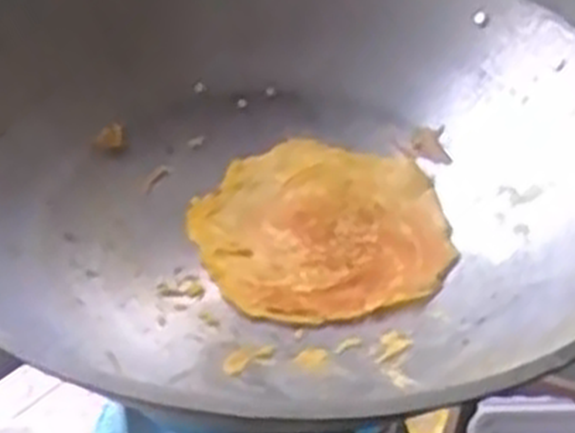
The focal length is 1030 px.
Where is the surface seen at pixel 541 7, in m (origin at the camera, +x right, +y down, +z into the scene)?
(0.170, -0.139, 0.705)

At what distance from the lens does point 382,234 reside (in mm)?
684

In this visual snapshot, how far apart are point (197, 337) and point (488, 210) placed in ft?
0.70

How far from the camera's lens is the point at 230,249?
0.67m

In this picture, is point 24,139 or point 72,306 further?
point 24,139

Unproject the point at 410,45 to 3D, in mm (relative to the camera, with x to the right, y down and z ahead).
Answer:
(89, -123, 758)

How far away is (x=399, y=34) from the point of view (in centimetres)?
76.5

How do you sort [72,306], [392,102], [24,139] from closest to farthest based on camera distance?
[72,306], [24,139], [392,102]

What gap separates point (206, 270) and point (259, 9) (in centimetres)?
24.0

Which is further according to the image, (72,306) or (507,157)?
(507,157)

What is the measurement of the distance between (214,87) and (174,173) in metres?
0.08

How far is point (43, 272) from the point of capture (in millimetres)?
626

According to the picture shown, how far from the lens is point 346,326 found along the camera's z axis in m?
0.62

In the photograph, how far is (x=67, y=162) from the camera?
0.69 m

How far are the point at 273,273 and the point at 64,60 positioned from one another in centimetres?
22.1

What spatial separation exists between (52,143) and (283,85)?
189mm

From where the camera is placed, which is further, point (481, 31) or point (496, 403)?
point (496, 403)

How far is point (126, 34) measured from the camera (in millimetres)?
758

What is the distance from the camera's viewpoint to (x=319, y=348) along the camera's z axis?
602mm

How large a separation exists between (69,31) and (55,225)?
15.6 centimetres

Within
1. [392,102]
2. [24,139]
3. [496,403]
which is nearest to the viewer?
[24,139]

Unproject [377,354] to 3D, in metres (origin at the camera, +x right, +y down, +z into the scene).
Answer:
(0.052, 0.079, 0.596)

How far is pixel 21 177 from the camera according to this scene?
66.1 cm
